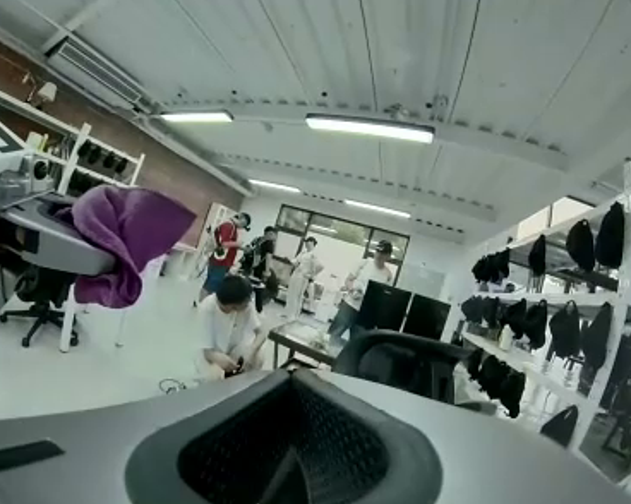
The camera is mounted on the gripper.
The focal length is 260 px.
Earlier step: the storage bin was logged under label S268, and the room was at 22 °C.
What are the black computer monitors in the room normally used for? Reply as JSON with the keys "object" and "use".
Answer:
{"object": "computer monitor", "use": "showing images and text from a computer"}
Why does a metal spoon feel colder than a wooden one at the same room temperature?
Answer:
Metal conducts heat away from your hand faster than wood does.
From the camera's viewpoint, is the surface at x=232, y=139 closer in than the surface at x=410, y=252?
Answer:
Yes.
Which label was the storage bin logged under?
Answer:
S268
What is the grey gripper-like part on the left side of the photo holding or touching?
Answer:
A purple cloth
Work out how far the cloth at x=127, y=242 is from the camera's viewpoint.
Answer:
0.6 ft.
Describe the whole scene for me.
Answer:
This is a bright indoor workspace with a white ceiling, strip lights and several people, one of them low down near a table while others are further back. Shelves on the right have rows of black items hanging from them, and there are monitors and a black chair near the middle. A purple cloth hangs from a grey part on the left.
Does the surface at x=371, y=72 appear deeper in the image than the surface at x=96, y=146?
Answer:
No.
